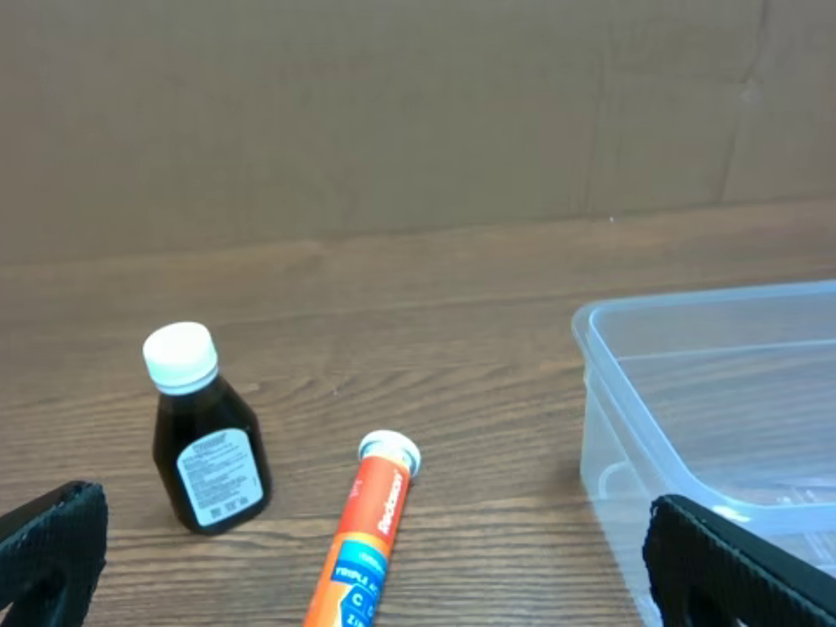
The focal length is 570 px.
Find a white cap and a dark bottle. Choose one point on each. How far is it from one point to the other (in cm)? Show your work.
White cap: pixel (182, 356), depth ≈ 25.2 cm
Dark bottle: pixel (208, 446), depth ≈ 26.7 cm
Gap across the image ≈ 4.4 cm
Depth gap = 26.7 - 25.2 = 1.5 cm
Total distance = sqrt(gap across the image^2 + depth gap^2) = sqrt(4.4^2 + 1.5^2) = 4.6 cm
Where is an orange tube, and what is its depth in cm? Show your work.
Location: (356, 572)
Edges: (340, 526), (393, 542)
Size in pixels = sqrt((393 - 340)^2 + (542 - 526)^2) = 55 px
Actual size ≈ 2.5 cm
Depth = focal length * actual size / size in pixels = 570 * 2.5 / 55 = 25.9 cm
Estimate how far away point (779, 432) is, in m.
0.313
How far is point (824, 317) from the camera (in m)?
0.268
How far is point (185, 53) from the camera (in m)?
0.514
